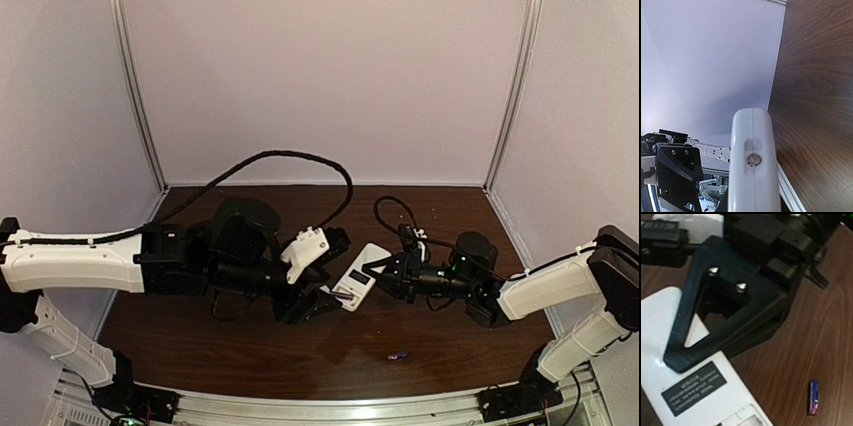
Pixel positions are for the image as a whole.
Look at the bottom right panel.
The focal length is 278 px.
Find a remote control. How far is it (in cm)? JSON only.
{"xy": [695, 390], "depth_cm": 15.8}
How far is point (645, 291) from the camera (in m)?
0.45
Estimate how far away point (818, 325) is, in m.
0.40
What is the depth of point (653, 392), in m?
0.15
